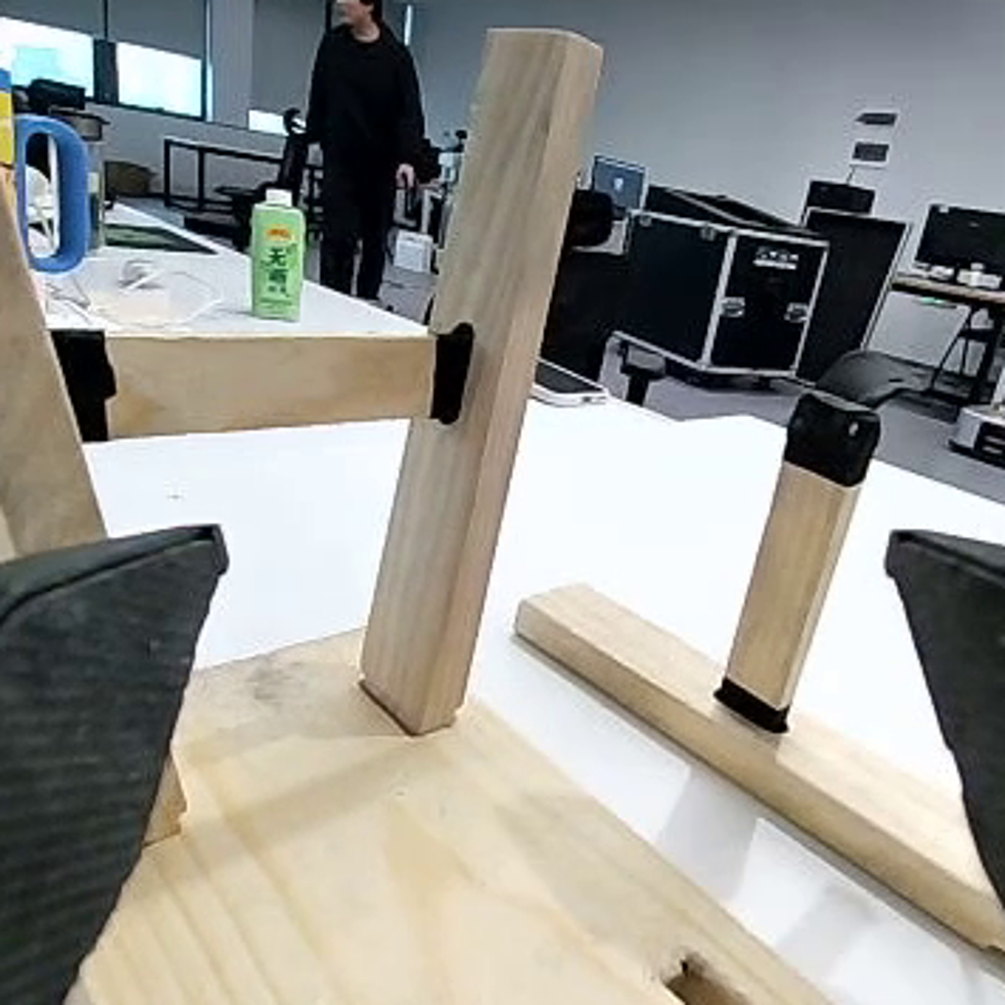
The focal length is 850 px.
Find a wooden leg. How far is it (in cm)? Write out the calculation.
Position in the image: (536, 94)
Opposite edges: (404, 727), (549, 34)
Apparent span = sqrt((549 - 404)^2 + (727 - 34)^2) = 708 px
Physical span: about 21.2 cm
Distance = focal length * physical span / apparent span = 850 * 21.2 / 708 = 25.5 cm
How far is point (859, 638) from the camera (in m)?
0.434
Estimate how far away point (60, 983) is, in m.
0.067
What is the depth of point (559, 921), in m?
0.208
